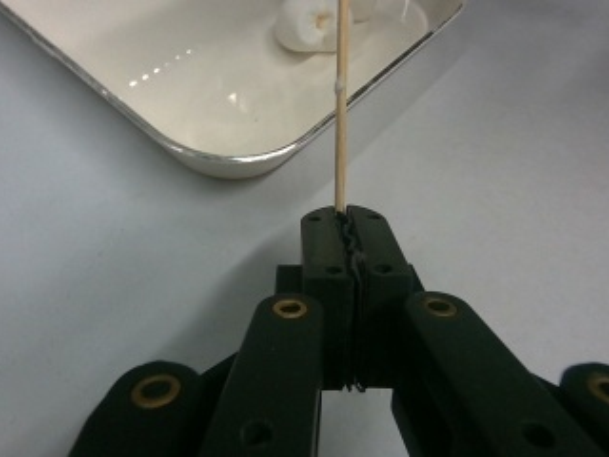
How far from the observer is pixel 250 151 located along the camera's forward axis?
13.5cm

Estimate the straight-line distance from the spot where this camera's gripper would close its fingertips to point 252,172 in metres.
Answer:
0.036

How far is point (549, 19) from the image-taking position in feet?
0.663

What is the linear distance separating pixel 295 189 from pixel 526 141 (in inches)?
3.74

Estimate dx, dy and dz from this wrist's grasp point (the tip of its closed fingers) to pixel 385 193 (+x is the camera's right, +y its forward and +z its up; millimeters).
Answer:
(18, 24, 19)

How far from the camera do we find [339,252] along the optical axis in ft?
0.274

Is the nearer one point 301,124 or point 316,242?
point 316,242

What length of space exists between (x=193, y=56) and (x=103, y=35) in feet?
0.108

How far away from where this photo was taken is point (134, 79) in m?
0.141

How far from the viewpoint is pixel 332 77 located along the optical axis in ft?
0.514

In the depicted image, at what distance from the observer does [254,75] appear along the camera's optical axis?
0.151 m

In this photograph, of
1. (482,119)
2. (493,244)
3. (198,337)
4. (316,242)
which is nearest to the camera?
(316,242)

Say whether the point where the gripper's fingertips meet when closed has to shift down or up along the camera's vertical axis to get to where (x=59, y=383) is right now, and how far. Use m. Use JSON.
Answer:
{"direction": "down", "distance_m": 0.029}

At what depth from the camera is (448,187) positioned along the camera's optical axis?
0.143 m

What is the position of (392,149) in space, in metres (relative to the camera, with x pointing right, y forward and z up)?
(0.031, 0.147, 0.028)

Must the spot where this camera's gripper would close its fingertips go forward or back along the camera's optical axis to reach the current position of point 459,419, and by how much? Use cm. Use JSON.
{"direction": "back", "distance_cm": 6.3}

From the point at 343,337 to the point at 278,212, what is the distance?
0.059 meters

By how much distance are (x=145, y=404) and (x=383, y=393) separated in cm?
6.8

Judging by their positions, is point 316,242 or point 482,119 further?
point 482,119

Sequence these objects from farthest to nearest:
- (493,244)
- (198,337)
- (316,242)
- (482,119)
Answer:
(482,119) > (493,244) > (198,337) > (316,242)

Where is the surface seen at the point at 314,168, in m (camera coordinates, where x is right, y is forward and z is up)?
(0.003, 0.137, 0.020)

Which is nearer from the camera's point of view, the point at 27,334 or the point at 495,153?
the point at 27,334

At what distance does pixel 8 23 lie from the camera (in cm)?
14.5

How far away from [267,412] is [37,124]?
4.90 inches

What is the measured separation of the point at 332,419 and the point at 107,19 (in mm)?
157

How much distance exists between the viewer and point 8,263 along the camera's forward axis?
4.23 inches

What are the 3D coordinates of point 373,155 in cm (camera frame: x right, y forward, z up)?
(2.4, 14.4, 2.6)
